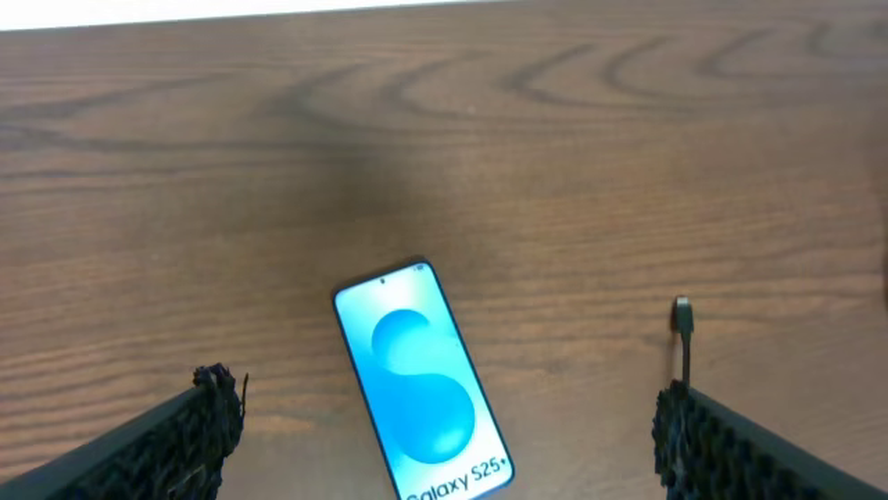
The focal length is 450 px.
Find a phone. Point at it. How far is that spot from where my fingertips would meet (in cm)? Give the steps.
Where the fingertips would meet: at (442, 410), depth: about 9.5 cm
Phone: at (448, 459), depth: about 28.4 cm
Forward = object depth - fingertip depth = 28.4 - 9.5 = 18.9 cm
Right of the fingertips: about 0.2 cm
Down from the fingertips: about 9.8 cm
Total distance = sqrt(forward^2 + right^2 + down^2) = sqrt(18.9^2 + 0.2^2 + 9.8^2) = 21.3 cm
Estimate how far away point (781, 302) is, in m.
0.359
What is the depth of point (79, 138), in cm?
34.1
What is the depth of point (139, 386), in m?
0.288
